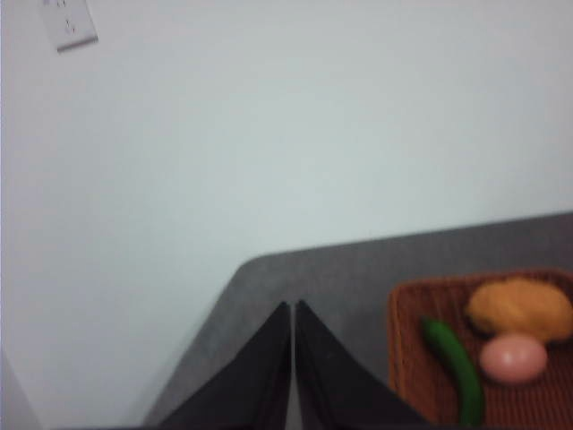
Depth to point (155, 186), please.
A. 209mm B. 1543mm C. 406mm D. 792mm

D.

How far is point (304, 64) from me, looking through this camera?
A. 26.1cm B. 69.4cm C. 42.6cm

B.

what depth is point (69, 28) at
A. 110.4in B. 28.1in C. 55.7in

B.

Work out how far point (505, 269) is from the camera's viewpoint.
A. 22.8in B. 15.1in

A.

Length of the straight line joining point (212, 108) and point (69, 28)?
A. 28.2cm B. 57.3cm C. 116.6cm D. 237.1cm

A.

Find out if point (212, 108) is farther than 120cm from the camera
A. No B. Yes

A.

